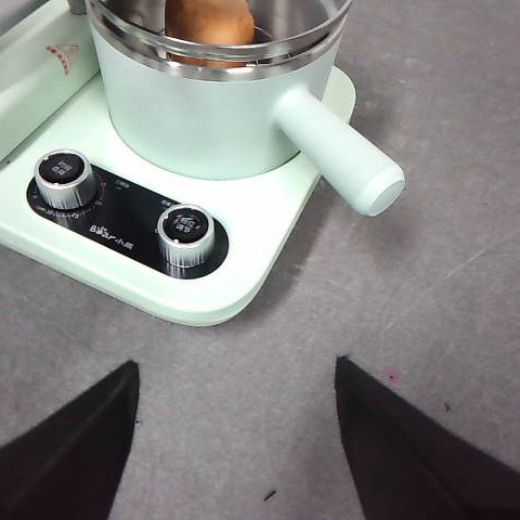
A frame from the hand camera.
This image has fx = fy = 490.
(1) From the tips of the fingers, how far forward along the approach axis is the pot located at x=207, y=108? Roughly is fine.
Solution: 18 cm
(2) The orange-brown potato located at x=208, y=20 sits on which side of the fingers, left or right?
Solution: left
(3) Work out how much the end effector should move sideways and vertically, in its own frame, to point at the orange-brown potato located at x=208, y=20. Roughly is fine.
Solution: 2 cm to the left, 10 cm up
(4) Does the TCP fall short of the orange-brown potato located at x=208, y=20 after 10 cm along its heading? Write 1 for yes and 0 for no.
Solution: 1
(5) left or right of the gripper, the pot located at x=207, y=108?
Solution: left
